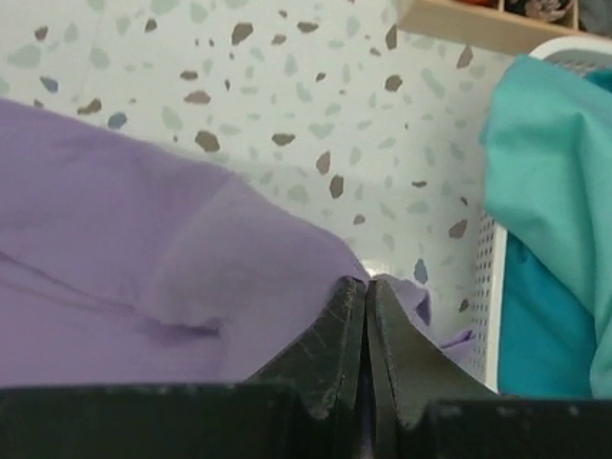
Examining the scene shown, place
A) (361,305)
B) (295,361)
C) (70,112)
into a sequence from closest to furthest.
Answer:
1. (295,361)
2. (361,305)
3. (70,112)

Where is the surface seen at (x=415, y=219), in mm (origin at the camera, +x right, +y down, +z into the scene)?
(97, -9, 488)

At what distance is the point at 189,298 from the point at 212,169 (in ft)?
0.33

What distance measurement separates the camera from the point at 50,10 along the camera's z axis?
0.47m

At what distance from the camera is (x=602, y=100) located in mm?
376

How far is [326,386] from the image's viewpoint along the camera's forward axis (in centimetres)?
7.7

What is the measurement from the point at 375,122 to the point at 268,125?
0.310 feet

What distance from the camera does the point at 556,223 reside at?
37.7 cm

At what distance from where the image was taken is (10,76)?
45.4cm

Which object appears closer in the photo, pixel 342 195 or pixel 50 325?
pixel 50 325

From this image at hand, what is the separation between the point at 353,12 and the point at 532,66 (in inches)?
7.18

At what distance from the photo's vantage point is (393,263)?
47.8cm

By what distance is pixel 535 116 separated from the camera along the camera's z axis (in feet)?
1.23

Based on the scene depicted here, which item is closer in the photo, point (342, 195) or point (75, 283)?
point (75, 283)

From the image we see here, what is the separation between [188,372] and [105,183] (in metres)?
0.15

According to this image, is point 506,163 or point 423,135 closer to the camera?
point 506,163

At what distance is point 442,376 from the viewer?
0.08 meters

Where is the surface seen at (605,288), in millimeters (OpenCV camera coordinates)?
(203, 40, 362)

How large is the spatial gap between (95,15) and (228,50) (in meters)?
0.11

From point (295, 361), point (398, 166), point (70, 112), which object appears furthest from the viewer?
point (398, 166)

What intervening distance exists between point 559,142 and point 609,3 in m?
0.23

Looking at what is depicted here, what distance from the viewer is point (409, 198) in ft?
1.61

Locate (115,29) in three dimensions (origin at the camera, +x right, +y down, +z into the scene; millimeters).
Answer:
(-154, -163, 473)
